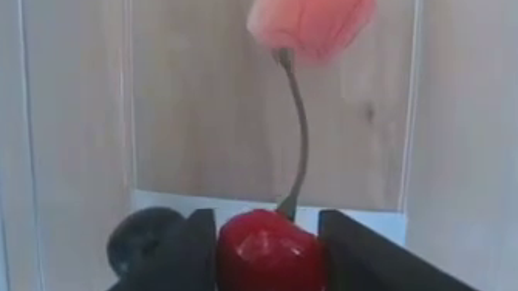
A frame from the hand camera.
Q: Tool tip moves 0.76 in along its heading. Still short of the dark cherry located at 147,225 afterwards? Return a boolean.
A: True
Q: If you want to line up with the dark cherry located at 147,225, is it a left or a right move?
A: To bring the tool in line with the dark cherry located at 147,225, nudge it left.
